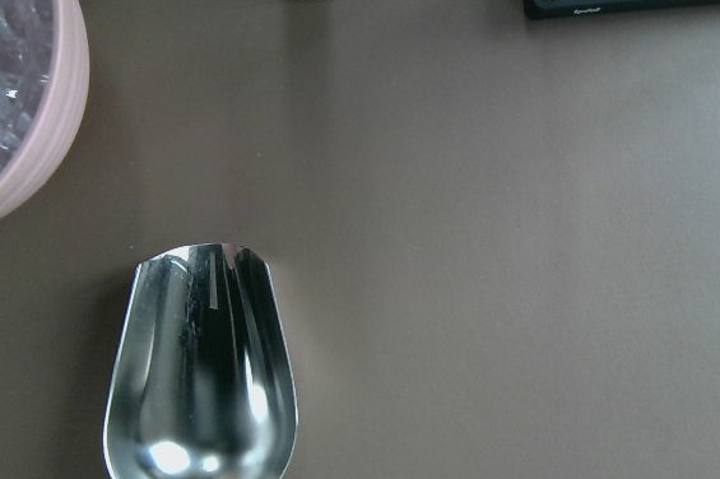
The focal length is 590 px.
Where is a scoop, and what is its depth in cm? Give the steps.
Location: (201, 403)
Edge pixels: (108, 398), (295, 429)
Size in pixels = sqrt((295 - 108)**2 + (429 - 398)**2) = 190 px
True size ~ 9.7 cm
Distance from the camera = focal length * true size / size in pixels = 590 * 9.7 / 190 = 30.1 cm
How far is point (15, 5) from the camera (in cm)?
27.9
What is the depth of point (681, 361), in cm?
35.7
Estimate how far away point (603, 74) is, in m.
0.350
